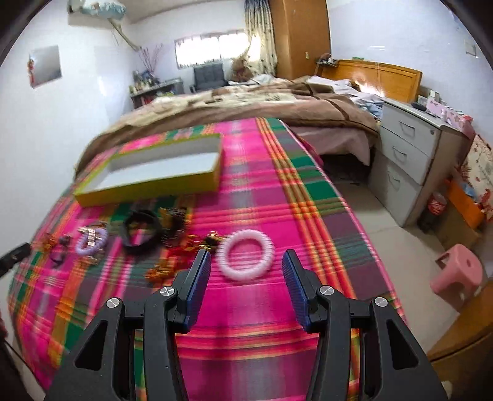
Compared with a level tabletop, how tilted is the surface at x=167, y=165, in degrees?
0
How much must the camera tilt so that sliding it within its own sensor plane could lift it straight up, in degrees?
39
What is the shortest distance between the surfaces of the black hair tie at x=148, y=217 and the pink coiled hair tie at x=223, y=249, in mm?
67
